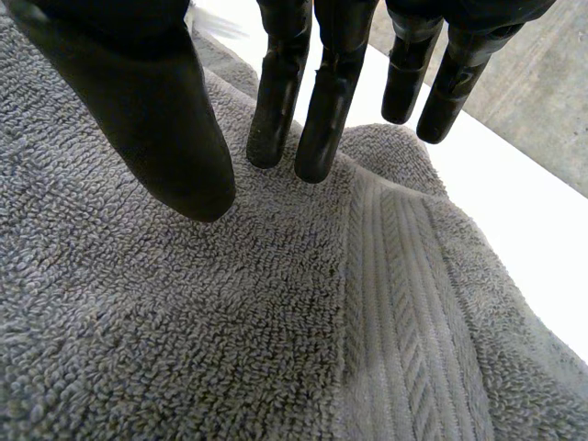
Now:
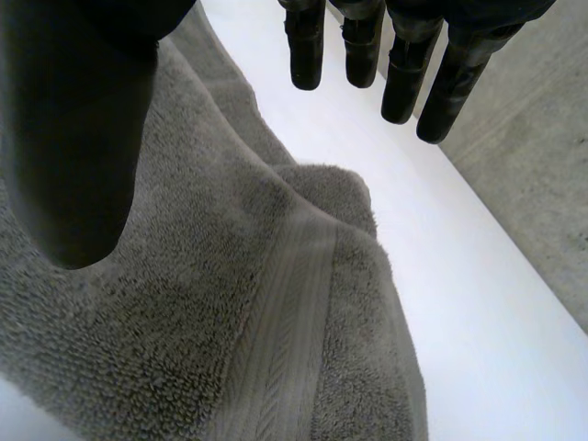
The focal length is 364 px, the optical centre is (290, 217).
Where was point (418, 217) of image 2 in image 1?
[468, 184]
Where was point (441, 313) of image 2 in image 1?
[533, 289]
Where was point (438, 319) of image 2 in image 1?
[532, 297]
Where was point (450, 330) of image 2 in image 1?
[551, 307]
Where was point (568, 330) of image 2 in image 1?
out of view
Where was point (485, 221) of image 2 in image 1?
[540, 177]
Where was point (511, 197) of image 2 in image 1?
[562, 143]
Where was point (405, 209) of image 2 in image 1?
[451, 179]
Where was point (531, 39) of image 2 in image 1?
out of view
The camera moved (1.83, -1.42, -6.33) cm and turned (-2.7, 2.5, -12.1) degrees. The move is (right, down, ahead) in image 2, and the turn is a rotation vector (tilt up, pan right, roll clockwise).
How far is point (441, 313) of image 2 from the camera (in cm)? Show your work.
Same point in image 1: (533, 289)
Lens distortion: small
With the camera's turn undone = (533, 289) rotated by (2.7, -2.5, 12.1) degrees = (491, 315)
Shift in x = 491 - 441 = 50 px
Pixels from centre = 491 - 290 = 201 px
Depth = (focal length × move right - pixels from centre × move ahead) / shift = (364 × 1.83 - 201 × (-6.33)) / 50 = (666.12 - (-1272.33)) / 50 = 1938.45 / 50 = 38.8 cm
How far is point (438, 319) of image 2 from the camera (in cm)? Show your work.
Same point in image 1: (532, 297)
Lens distortion: small
With the camera's turn undone = (532, 297) rotated by (2.7, -2.5, 12.1) degrees = (488, 323)
Shift in x = 488 - 438 = 50 px
Pixels from centre = 488 - 290 = 198 px
Depth = (focal length × move right - pixels from centre × move ahead) / shift = (364 × 1.83 - 198 × (-6.33)) / 50 = (666.12 - (-1253.34)) / 50 = 1919.46 / 50 = 38.4 cm
